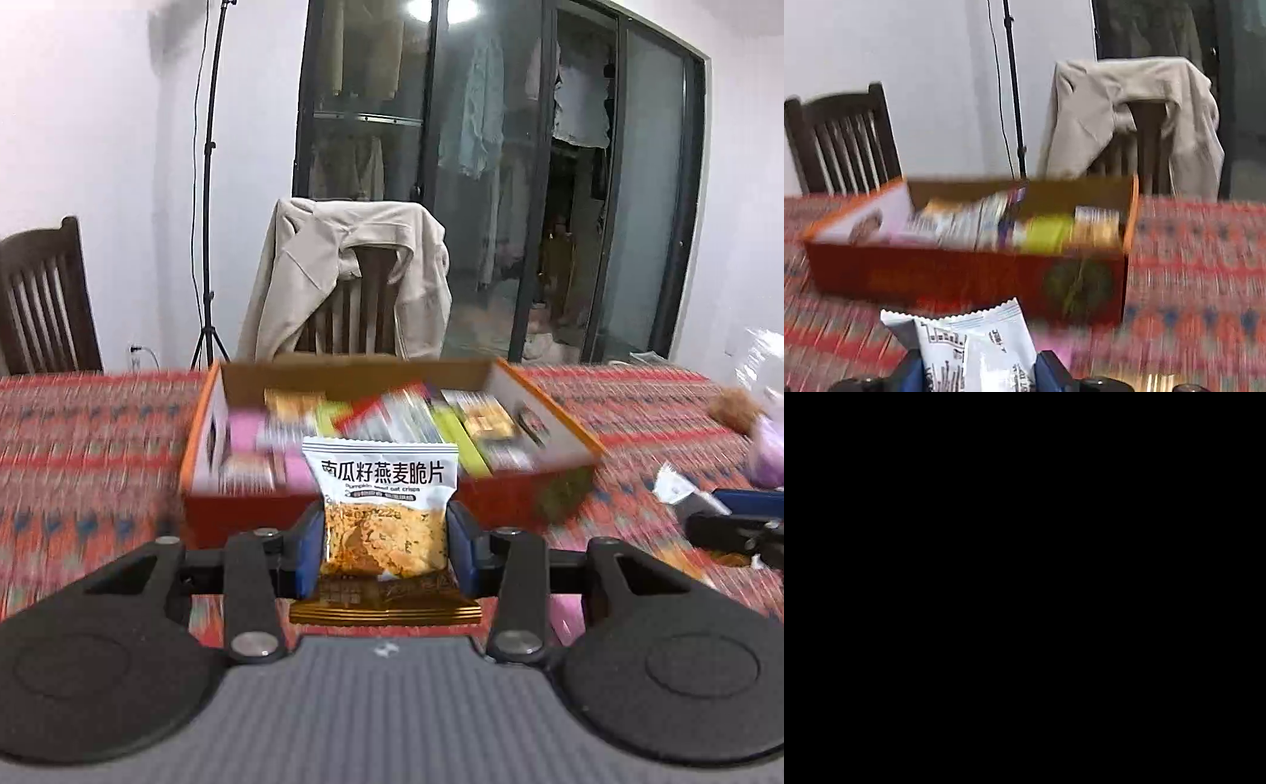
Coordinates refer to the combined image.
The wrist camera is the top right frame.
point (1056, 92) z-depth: 1.30 meters
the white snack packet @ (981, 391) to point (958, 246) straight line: 0.22 meters
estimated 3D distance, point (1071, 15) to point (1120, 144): 0.83 meters
